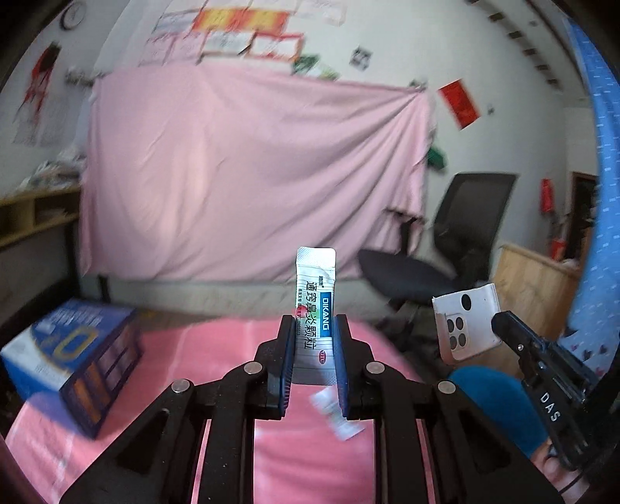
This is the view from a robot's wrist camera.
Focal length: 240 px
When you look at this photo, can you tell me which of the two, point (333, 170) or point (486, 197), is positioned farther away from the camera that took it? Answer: point (333, 170)
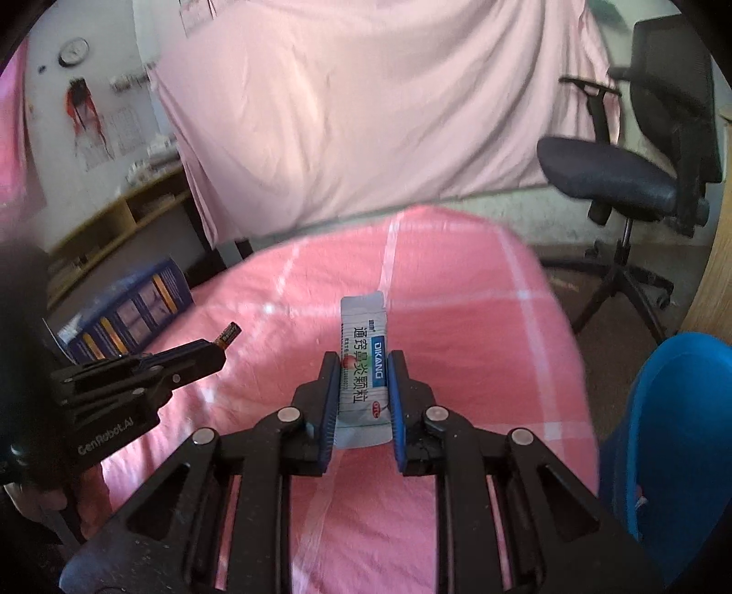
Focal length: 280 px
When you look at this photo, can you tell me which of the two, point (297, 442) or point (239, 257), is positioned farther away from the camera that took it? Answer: point (239, 257)
